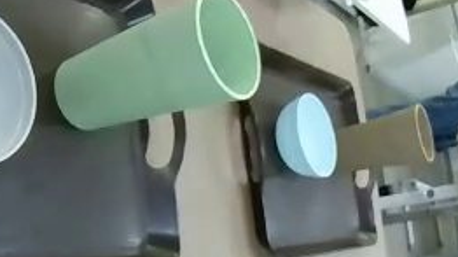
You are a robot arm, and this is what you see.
Judging by the image, how wide do you think the pale green tumbler at pixel (187, 58) is? A rough figure will do. Spell it out. Answer: eight centimetres
Work out how long the pale green tumbler at pixel (187, 58) is. A rough figure will do. Spell it out. Answer: eighteen centimetres
Which object has the greater depth, the pale green tumbler at pixel (187, 58) or the light blue bowl at pixel (305, 131)? Answer: the light blue bowl
